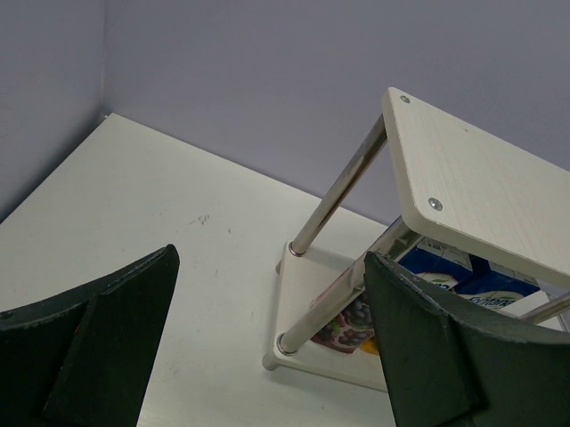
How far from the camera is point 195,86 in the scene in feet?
2.083

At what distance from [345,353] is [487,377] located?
0.445 m

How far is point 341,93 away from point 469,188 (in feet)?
1.212

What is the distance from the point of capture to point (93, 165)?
592 millimetres

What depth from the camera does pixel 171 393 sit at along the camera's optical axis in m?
0.422

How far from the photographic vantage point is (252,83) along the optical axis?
2.023 ft

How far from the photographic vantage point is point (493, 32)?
0.507 meters

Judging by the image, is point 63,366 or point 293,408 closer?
point 63,366

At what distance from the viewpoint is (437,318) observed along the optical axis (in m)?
0.079

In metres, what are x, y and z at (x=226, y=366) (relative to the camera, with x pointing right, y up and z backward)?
(-0.077, -0.204, -0.467)

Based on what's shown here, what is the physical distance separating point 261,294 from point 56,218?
32.7cm

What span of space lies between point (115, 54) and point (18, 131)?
9.40 inches

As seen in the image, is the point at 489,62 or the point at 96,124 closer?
the point at 489,62

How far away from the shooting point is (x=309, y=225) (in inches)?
20.39

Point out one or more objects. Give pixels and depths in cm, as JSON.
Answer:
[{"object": "shelf", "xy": [481, 178], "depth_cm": 31.7}]

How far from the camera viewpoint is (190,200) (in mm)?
625

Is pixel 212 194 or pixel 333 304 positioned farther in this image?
pixel 212 194

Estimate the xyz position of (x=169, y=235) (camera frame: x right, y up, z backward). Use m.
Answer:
(-0.185, -0.032, -0.564)
